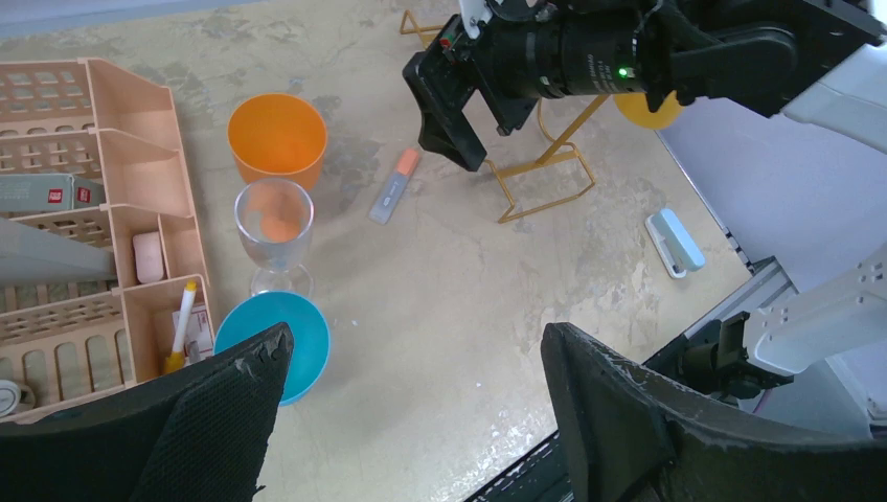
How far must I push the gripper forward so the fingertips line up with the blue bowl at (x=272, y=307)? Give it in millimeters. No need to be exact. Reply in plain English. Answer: The approach depth from the fingertips to the blue bowl at (x=272, y=307) is about 125 mm.
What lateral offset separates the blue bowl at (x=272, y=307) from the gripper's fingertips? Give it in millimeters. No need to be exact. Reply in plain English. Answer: Laterally, the blue bowl at (x=272, y=307) lies away from the gripper tips by 131 mm left.
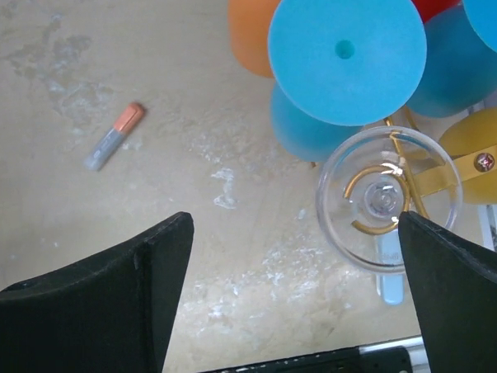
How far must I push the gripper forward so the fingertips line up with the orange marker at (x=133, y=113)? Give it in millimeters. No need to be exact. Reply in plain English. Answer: The approach depth from the fingertips to the orange marker at (x=133, y=113) is about 309 mm.
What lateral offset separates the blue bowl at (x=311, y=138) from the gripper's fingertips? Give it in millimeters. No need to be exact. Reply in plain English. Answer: Laterally, the blue bowl at (x=311, y=138) lies away from the gripper tips by 10 mm right.
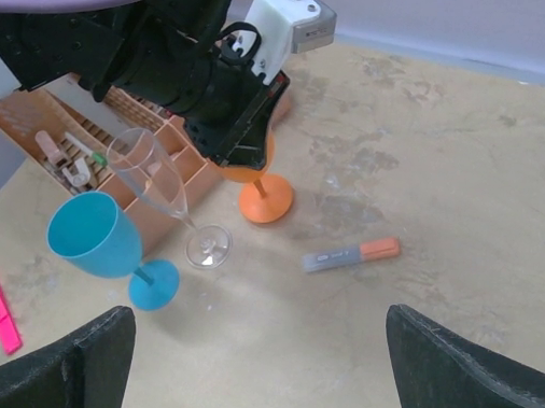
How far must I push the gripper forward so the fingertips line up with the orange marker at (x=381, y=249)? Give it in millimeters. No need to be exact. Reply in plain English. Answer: The approach depth from the fingertips to the orange marker at (x=381, y=249) is about 279 mm.
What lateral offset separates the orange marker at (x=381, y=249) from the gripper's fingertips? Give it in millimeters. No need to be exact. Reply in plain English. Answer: Laterally, the orange marker at (x=381, y=249) lies away from the gripper tips by 140 mm right.
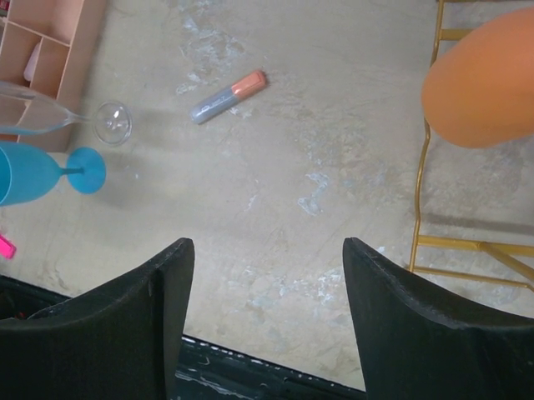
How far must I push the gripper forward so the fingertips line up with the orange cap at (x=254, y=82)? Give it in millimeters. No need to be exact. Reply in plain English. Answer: The approach depth from the fingertips to the orange cap at (x=254, y=82) is about 348 mm.
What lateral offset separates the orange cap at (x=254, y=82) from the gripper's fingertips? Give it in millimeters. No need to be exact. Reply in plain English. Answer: Laterally, the orange cap at (x=254, y=82) lies away from the gripper tips by 22 mm left.
